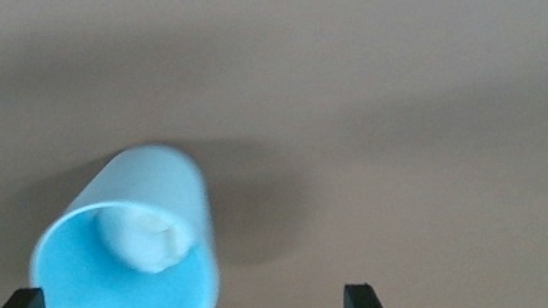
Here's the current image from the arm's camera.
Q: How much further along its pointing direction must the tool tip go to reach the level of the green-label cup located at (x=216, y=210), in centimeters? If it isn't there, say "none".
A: none
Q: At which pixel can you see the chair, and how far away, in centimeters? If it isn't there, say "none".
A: none
Q: Tell me whether the jaws would still fall short of the cup located at (x=132, y=272) once pushed 20 centimeters along their axis. Reply YES or NO. If it isn't there, say "none".
A: NO
